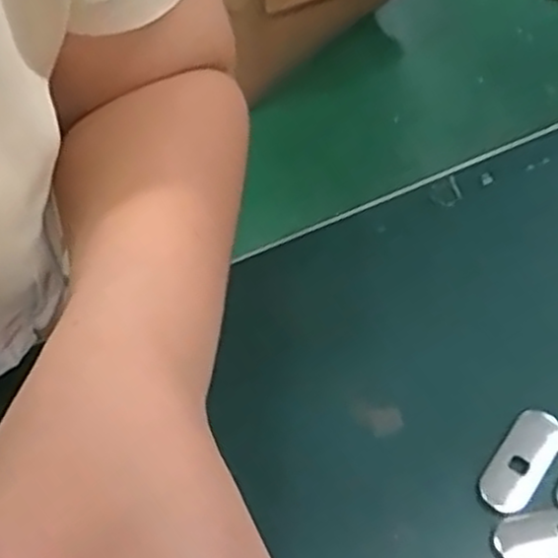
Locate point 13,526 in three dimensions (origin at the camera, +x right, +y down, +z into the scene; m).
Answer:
(-0.048, 0.045, 0.125)

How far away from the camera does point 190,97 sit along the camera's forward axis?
0.303 m

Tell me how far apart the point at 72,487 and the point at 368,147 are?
1.330 m

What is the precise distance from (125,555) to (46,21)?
0.181 meters

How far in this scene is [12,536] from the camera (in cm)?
12.4

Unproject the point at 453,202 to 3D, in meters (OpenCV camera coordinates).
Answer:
(0.087, -0.037, 0.399)

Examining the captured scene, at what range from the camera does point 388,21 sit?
155.7cm

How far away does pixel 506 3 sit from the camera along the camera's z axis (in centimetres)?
162.4

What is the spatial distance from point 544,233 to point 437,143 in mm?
1027

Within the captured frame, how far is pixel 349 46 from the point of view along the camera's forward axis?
5.065ft

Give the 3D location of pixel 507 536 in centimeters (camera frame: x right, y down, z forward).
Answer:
(8.9, 10.3, 29.5)

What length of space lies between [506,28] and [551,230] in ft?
4.203

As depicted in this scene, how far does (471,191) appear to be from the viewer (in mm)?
404

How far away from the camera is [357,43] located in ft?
5.078

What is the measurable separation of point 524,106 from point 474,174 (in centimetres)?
111.8

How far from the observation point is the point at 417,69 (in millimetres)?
1494

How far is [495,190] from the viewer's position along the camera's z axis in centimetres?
40.6
